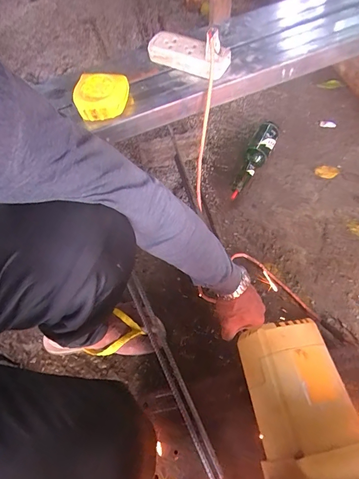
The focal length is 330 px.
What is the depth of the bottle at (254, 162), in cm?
91.2
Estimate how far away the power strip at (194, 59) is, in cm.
56.5
